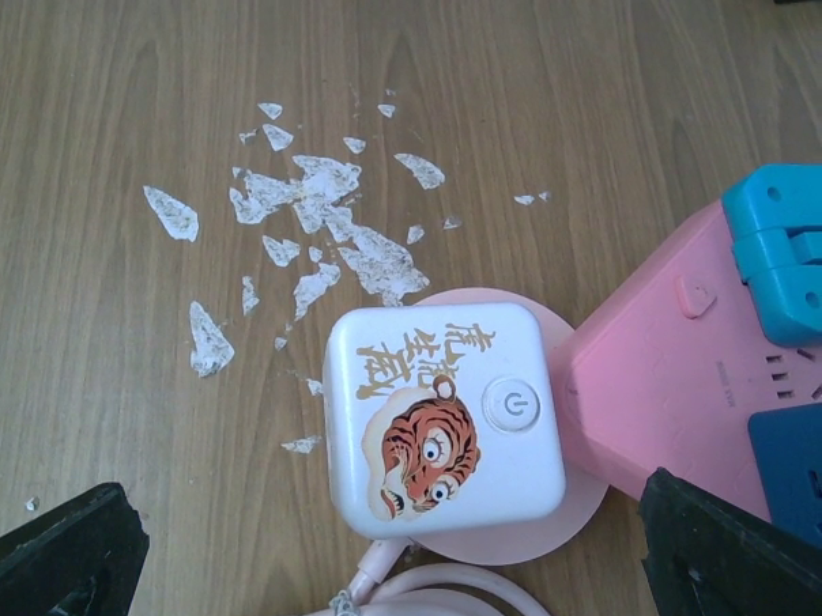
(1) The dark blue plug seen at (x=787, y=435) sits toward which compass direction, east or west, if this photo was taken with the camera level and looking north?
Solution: East
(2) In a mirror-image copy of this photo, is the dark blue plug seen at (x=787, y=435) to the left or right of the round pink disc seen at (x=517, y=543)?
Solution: Left
